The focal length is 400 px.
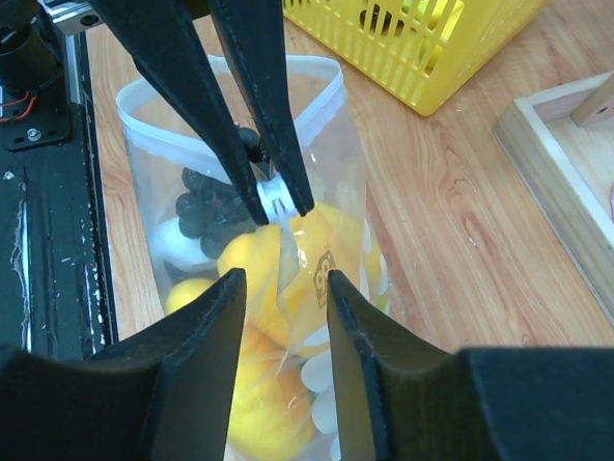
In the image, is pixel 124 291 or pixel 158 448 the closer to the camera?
pixel 158 448

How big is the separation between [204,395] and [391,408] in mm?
51

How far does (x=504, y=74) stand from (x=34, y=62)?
541 mm

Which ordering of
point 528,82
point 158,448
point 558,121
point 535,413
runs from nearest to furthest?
point 535,413 < point 158,448 < point 558,121 < point 528,82

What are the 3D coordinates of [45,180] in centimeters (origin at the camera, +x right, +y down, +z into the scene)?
(-27.6, -5.3, 41.8)

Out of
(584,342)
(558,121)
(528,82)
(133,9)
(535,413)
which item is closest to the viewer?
(535,413)

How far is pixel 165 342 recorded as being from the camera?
3.21 inches

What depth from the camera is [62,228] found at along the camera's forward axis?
399mm

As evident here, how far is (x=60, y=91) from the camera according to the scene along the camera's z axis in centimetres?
45.7

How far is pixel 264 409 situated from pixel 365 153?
0.30m

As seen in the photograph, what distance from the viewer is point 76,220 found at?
0.40m

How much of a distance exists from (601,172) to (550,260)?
4.94 inches

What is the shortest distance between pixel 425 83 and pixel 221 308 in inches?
14.87

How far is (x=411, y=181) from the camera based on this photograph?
0.43m

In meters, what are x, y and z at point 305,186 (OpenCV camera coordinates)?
(-0.001, -0.014, 0.132)

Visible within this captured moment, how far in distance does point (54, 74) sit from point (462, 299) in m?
0.51

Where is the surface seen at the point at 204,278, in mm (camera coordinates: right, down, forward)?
(-60, 28, 236)

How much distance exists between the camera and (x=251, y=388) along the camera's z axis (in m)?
0.21

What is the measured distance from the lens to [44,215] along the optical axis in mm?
403

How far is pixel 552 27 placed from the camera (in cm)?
52.9

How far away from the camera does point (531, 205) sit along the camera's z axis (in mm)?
427

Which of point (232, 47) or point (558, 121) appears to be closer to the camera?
point (232, 47)
